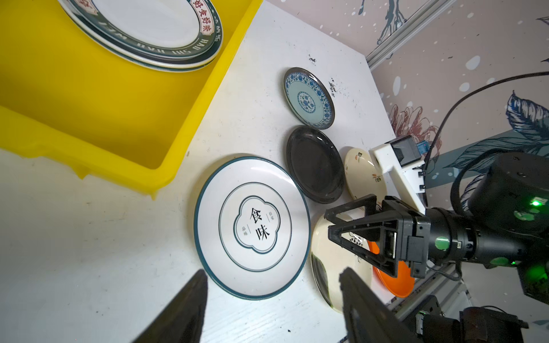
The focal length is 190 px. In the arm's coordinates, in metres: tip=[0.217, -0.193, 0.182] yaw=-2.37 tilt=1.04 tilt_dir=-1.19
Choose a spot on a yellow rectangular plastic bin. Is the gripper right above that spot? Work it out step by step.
Yellow rectangular plastic bin: pixel (92, 111)
Where the gripper would land: (192, 271)
Error right in the picture: about -0.139 m
Error up in the picture: about 0.156 m
Picture right, in the arm's axes = (cos(yaw), sin(yaw)) = (cos(-2.37), sin(-2.37)) = (-0.717, -0.697)
Picture up, in the arm's axes = (-sin(yaw), cos(yaw)) = (0.697, -0.717)
Move = error right * picture right + error up * picture up = -0.139 * (-0.717, -0.697) + 0.156 * (0.697, -0.717) = (0.208, -0.015) m
New position = tip + move = (0.217, -0.193) + (0.208, -0.015) = (0.425, -0.208) m
Length of the move = sqrt(0.208^2 + (-0.015)^2) = 0.209 m
Lined up (within 0.02 m)? 0.209 >= 0.02, so no
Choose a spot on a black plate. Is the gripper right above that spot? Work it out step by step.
Black plate: pixel (315, 165)
Where the gripper would land: (192, 271)
Error right in the picture: about 0.205 m
Error up in the picture: about 0.180 m
Picture right, in the arm's axes = (cos(yaw), sin(yaw)) = (cos(-2.37), sin(-2.37)) = (-0.717, -0.697)
Picture up, in the arm's axes = (-sin(yaw), cos(yaw)) = (0.697, -0.717)
Move = error right * picture right + error up * picture up = 0.205 * (-0.717, -0.697) + 0.180 * (0.697, -0.717) = (-0.022, -0.272) m
New position = tip + move = (0.217, -0.193) + (-0.022, -0.272) = (0.195, -0.465) m
Length of the move = sqrt((-0.022)^2 + (-0.272)^2) = 0.273 m
Lined up (within 0.02 m)? 0.273 >= 0.02, so no
